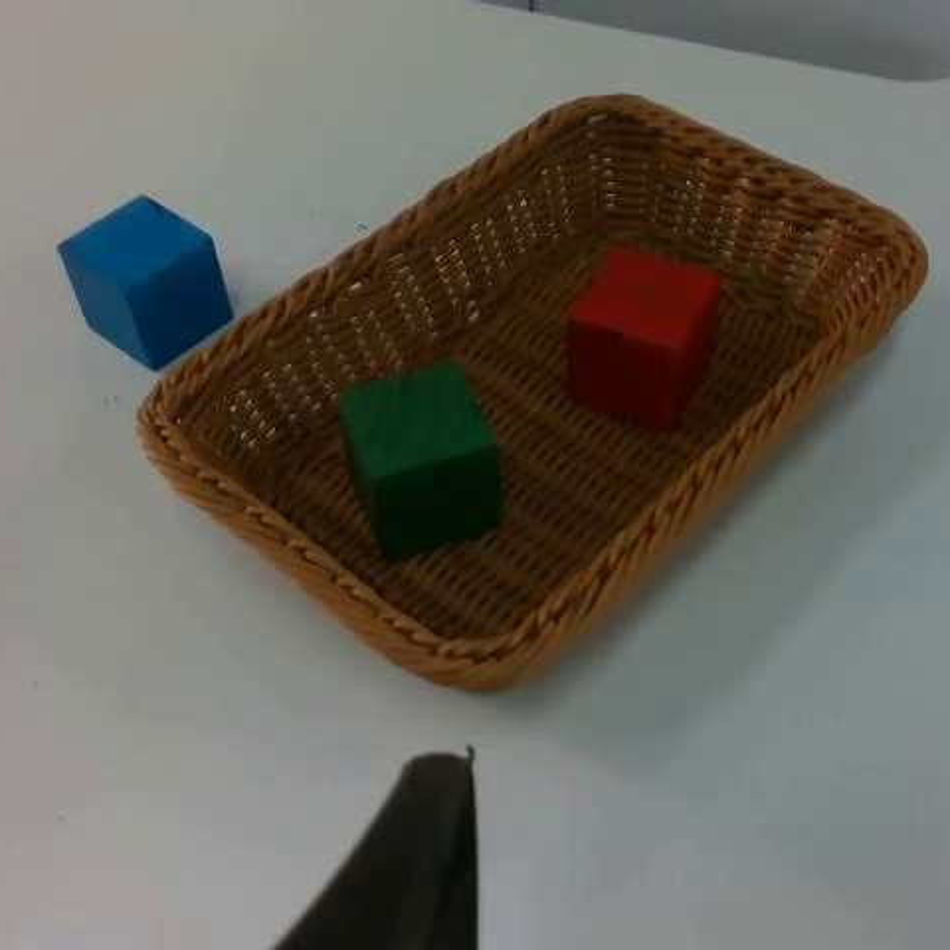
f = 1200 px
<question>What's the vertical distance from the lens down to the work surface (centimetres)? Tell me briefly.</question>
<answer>It's 38.8 centimetres up.</answer>
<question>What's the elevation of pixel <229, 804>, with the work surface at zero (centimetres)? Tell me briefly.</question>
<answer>It's 0.0 centimetres up.</answer>
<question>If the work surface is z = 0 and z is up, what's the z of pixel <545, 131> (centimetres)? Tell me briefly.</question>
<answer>It's 6.8 centimetres up.</answer>
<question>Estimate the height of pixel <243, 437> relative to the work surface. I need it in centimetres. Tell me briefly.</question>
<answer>Its height is 3.1 centimetres.</answer>
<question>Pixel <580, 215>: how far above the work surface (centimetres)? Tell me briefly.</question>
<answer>Its height is 2.4 centimetres.</answer>
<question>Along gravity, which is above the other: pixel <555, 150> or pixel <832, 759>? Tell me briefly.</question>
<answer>Pixel <555, 150> is higher.</answer>
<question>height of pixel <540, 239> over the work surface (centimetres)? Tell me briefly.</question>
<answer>It's 2.5 centimetres up.</answer>
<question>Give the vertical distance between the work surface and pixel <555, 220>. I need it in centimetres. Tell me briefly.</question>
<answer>It's 2.9 centimetres up.</answer>
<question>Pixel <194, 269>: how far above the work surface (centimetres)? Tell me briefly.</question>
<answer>It's 3.9 centimetres up.</answer>
